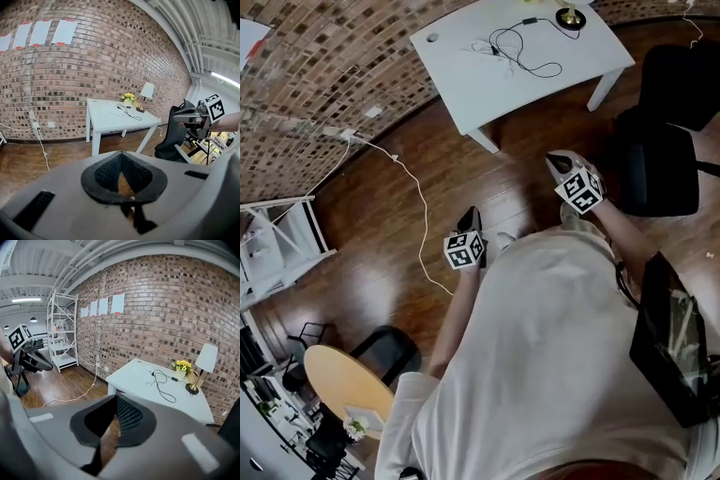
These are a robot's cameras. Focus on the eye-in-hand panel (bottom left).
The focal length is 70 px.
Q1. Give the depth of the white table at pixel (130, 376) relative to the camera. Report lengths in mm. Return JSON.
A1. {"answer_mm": 549}

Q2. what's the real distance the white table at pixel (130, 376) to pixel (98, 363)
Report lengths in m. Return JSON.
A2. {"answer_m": 1.025}

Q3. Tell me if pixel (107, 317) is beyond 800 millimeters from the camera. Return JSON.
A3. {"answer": true}

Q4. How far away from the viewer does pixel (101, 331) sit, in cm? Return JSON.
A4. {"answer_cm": 116.9}

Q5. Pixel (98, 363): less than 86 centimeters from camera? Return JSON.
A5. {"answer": false}

